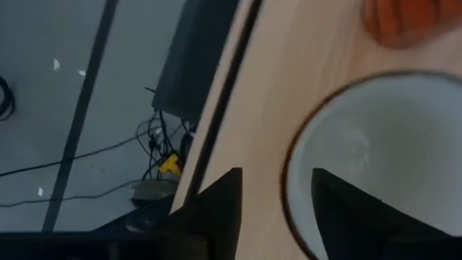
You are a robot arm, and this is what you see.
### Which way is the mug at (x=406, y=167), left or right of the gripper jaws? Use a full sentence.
Relative to the gripper, the mug at (x=406, y=167) is on the right.

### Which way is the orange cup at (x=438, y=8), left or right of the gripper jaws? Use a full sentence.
Relative to the gripper, the orange cup at (x=438, y=8) is on the right.

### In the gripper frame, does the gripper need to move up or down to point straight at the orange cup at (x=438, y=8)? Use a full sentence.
To aim directly at the orange cup at (x=438, y=8), the end effector must shift, in its own frame, up.

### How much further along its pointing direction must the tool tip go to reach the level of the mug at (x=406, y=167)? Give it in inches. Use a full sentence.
The approach-axis offset between the TCP and the mug at (x=406, y=167) is 3.4 inches.

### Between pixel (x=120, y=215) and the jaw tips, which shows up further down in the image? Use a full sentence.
In the image, pixel (x=120, y=215) appears further down.

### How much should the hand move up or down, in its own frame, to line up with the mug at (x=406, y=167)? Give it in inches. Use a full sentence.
The up/down move of the end effector in its own frame that lines it up with the mug at (x=406, y=167) is 1.4 inches down.

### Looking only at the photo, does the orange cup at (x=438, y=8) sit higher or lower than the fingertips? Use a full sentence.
The orange cup at (x=438, y=8) is higher in the photo.

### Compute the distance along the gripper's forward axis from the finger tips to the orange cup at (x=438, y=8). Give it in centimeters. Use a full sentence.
The fingertips would draw level with the orange cup at (x=438, y=8) after a forward move of 3.6 centimeters.

